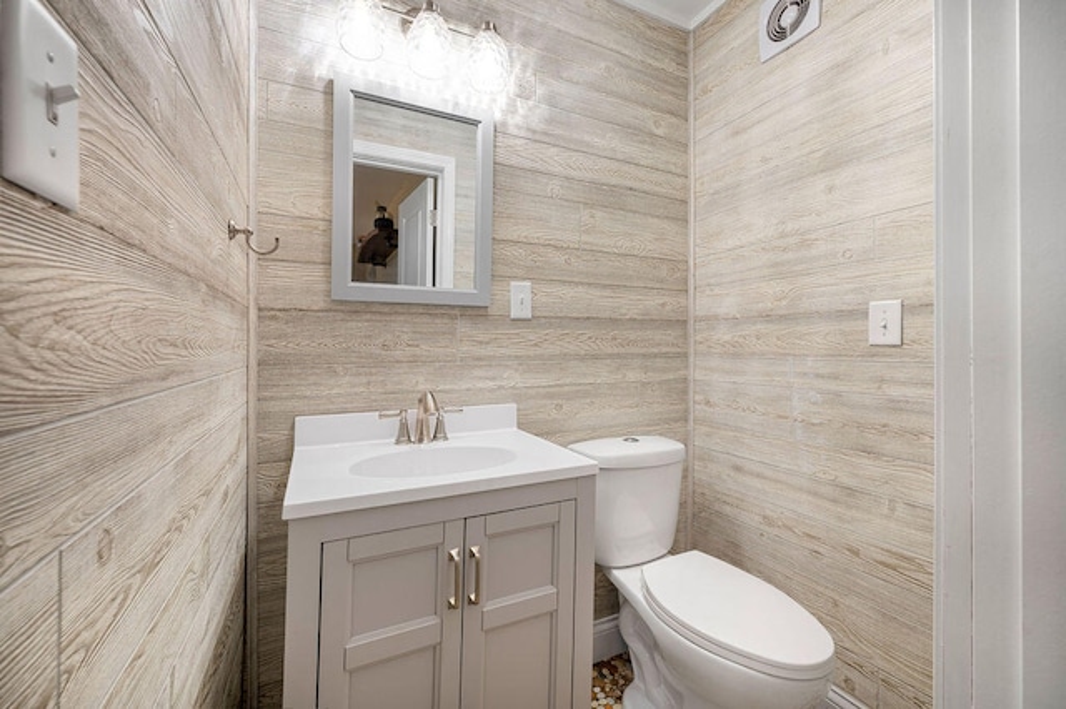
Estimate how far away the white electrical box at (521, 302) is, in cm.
152.1
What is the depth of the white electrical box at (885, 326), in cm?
120.6
